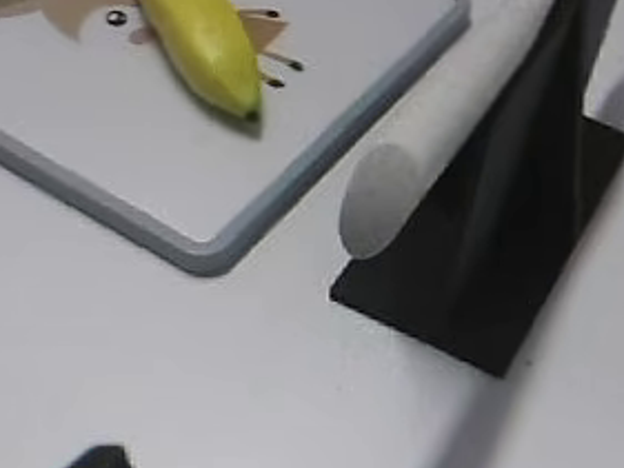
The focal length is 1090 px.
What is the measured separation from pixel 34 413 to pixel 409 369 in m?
0.136

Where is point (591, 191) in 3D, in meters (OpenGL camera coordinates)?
(0.125, 0.019, -0.480)

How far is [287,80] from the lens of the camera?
508 millimetres

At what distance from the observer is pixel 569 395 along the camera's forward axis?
41.0cm

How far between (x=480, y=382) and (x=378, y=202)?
0.152m

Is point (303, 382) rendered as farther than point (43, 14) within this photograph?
No

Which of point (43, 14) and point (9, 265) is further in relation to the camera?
point (43, 14)

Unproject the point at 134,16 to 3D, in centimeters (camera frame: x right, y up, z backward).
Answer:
(-8.2, 10.1, -53.0)

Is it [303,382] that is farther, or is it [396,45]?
[396,45]

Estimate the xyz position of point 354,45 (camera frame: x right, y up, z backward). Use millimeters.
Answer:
(21, 90, -528)

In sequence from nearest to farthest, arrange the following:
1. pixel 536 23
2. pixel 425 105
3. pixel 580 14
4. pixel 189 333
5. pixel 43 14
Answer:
pixel 425 105 < pixel 536 23 < pixel 580 14 < pixel 189 333 < pixel 43 14

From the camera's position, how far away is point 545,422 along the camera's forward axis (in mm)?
401

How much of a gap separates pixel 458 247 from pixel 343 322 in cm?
6.9

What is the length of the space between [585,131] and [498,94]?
18.3cm

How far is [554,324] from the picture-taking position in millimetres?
432

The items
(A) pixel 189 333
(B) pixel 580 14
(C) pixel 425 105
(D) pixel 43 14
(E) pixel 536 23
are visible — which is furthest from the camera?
(D) pixel 43 14

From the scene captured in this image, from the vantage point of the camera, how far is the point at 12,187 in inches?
18.21

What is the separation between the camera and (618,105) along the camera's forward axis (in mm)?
523

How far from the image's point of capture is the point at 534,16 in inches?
13.31

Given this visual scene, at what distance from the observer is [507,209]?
0.431m

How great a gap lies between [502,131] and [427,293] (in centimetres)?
7.9

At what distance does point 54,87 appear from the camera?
496 mm

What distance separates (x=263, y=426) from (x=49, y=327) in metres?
0.090
